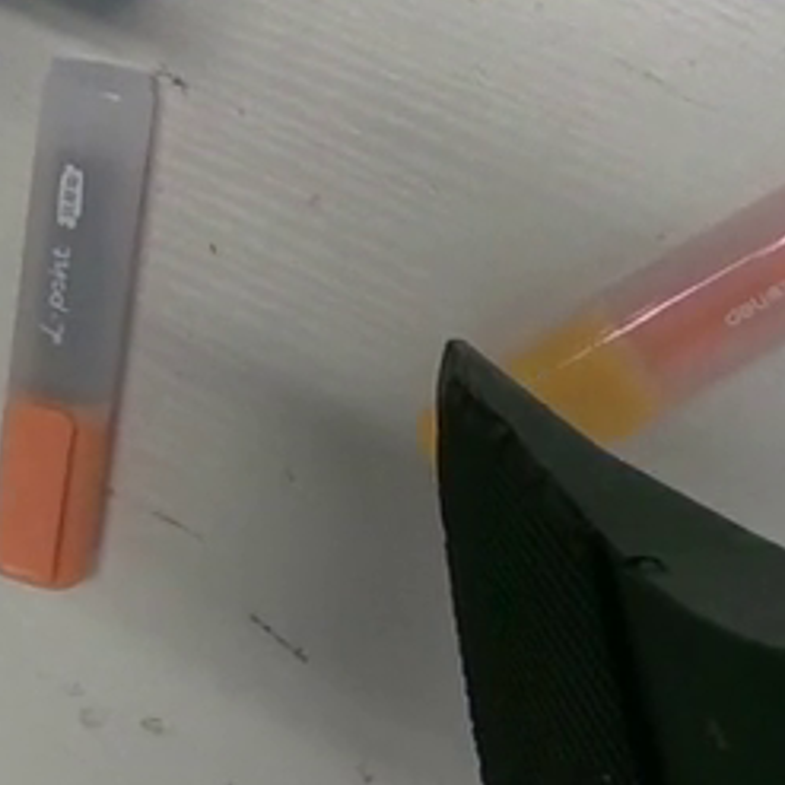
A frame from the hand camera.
[request] 1.1 centimetres of clearance, enough for the orange-grey marker at (93, 157)? Write 1 for yes and 0 for no.
[reply] 0
[request] I'd like the distance from the camera to the orange-grey marker at (93, 157).
[reply] 26 centimetres.
[request] How long does the orange-grey marker at (93, 157) measure from end to end?
[reply] 11 centimetres.
